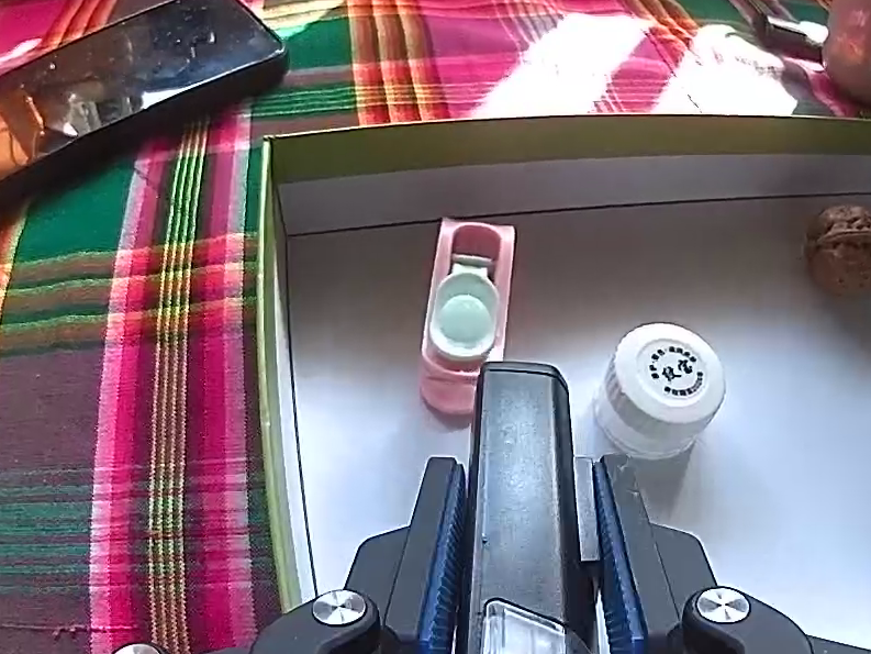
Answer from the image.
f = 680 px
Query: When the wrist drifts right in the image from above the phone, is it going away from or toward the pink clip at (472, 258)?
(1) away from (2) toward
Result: (2) toward
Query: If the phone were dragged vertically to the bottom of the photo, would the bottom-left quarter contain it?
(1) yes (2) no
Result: (1) yes
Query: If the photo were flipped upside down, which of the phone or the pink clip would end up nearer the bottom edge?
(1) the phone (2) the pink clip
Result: (1) the phone
